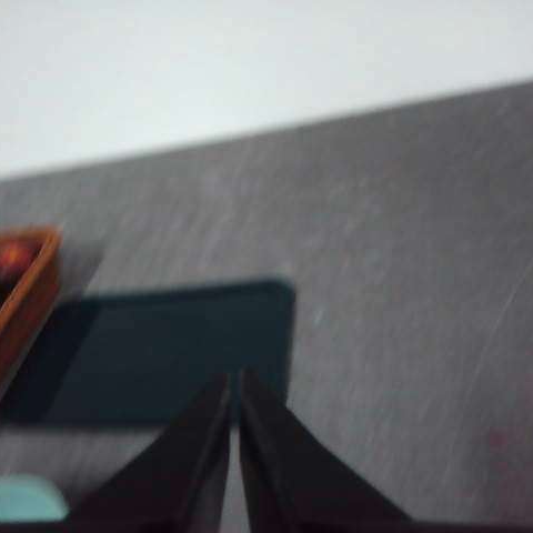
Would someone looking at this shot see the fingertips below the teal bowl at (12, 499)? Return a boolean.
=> False
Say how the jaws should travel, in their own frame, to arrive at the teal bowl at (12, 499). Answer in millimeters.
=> left: 150; down: 200; forward: 157
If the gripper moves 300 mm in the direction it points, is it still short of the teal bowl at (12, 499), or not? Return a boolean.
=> False
